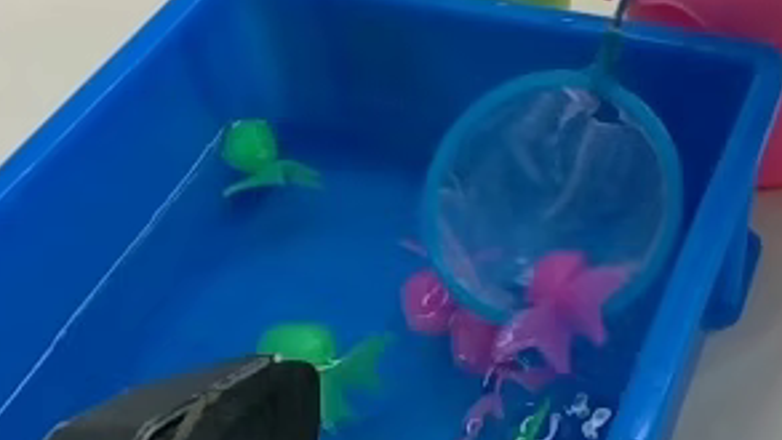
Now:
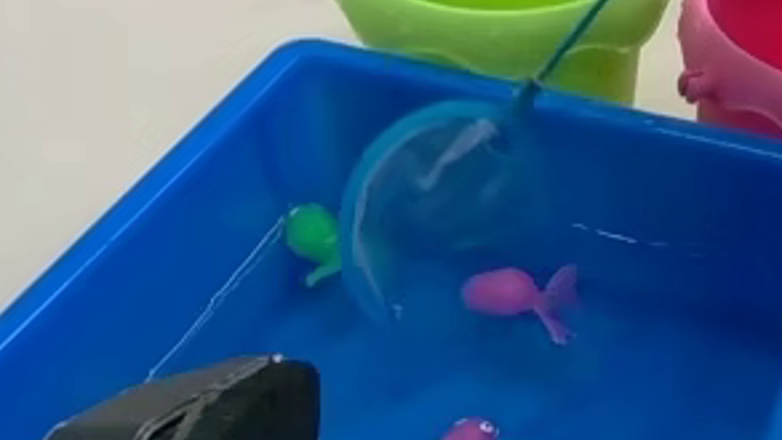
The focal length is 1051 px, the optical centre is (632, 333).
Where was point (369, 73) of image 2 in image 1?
out of view
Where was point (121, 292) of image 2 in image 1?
[56, 204]
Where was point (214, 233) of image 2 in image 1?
[150, 147]
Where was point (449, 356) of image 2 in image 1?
[384, 257]
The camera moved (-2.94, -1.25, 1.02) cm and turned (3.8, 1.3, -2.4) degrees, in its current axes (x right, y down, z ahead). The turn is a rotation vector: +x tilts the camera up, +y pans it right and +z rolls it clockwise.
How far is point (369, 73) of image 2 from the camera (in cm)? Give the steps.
Match in image 1: out of view, so can't triangulate
Estimated depth ≈ 31.9 cm
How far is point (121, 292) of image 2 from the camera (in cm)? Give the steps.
Match in image 1: (56, 204)
Lens distortion: small
Without the rotation = (56, 204) rotated by (-3.8, -1.3, 2.4) degrees = (33, 248)
Parallax in x = 33 − 121 = -88 px
Pixels from centre = 33 − 632 = -599 px
Depth = (focal length × move right − pixels from centre × move ahead) ÷ parallax = (1051 × (-2.94) − (-599) × 1.02) ÷ (-88) = (-3089.94 − (-610.98)) ÷ (-88) = -2478.96 ÷ (-88) = 28.2 cm
